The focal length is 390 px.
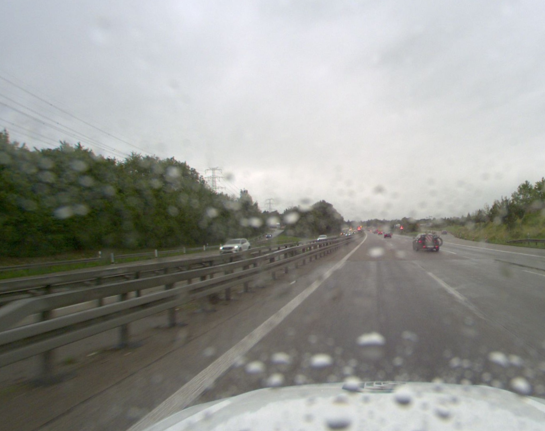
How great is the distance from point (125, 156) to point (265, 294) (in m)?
79.4

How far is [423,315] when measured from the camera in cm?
635

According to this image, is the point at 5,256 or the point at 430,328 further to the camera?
the point at 5,256

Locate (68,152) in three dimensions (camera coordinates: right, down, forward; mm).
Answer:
(-22365, -7014, 52952)

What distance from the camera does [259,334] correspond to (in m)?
5.98

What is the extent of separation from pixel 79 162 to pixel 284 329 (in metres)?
50.9

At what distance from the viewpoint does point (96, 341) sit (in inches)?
258

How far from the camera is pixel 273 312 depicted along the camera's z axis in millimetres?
7562

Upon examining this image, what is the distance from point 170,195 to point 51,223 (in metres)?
38.7

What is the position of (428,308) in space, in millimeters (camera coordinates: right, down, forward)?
(2948, 1739, 6849)

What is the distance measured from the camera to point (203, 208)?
8197 cm

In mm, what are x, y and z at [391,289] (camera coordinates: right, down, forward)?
(3054, 1861, 9492)

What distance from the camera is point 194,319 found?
7.55 meters

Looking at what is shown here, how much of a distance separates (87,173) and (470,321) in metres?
49.9

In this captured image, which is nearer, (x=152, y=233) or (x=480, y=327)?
(x=480, y=327)

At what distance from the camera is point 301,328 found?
6.20m

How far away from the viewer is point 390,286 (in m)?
9.80

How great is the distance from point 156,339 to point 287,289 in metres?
4.88

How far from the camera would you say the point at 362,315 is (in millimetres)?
6692

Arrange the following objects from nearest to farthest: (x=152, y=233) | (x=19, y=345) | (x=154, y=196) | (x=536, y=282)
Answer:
1. (x=19, y=345)
2. (x=536, y=282)
3. (x=152, y=233)
4. (x=154, y=196)

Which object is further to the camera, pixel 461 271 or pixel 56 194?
pixel 56 194

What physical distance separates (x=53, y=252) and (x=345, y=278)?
37.2 m

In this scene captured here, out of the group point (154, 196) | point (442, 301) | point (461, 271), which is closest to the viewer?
point (442, 301)
